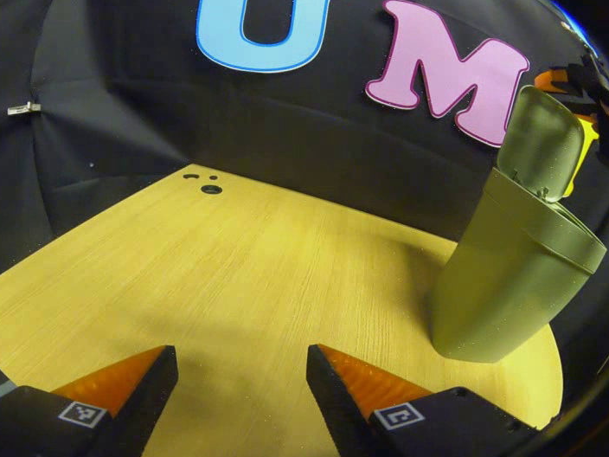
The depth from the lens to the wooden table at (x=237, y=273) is 43.9 centimetres.
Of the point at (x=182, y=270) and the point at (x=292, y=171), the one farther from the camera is the point at (x=292, y=171).
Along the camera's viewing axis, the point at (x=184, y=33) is 46.4 centimetres out.
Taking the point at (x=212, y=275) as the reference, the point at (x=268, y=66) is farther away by 10.0 centimetres.
